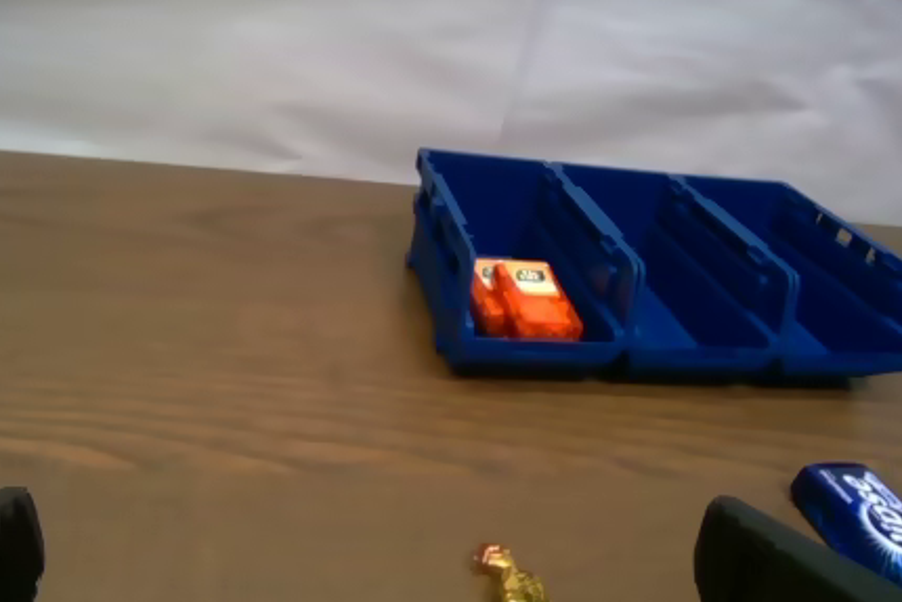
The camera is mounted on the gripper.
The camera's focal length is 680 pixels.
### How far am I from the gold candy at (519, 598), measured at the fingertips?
20.1 centimeters

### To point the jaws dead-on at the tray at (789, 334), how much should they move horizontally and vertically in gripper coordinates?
right 23.4 centimeters, down 12.6 centimeters

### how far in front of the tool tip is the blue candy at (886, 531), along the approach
16.3 centimeters

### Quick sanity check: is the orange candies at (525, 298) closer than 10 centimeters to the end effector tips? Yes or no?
no

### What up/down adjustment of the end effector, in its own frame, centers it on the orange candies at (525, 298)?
down 10.8 centimeters

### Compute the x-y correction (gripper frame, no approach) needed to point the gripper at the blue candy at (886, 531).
right 22.6 centimeters, down 15.7 centimeters

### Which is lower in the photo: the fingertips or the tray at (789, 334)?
the fingertips

